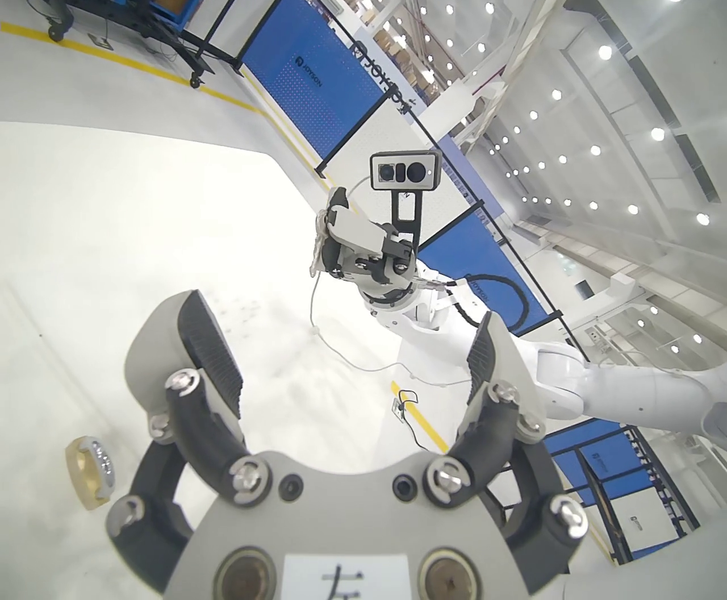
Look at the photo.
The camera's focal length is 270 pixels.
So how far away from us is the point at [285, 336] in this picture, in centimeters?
It's roughly 39.8 centimeters from the lens.
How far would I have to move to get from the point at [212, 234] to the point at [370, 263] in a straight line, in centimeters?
Around 27.6 centimeters, point to point.
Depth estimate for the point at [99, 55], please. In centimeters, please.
I'd say 140.4 centimeters.
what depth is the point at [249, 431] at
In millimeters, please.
283 millimeters from the camera.
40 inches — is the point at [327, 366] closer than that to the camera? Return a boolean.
true
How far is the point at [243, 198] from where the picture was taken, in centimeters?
About 49.3 centimeters from the camera.
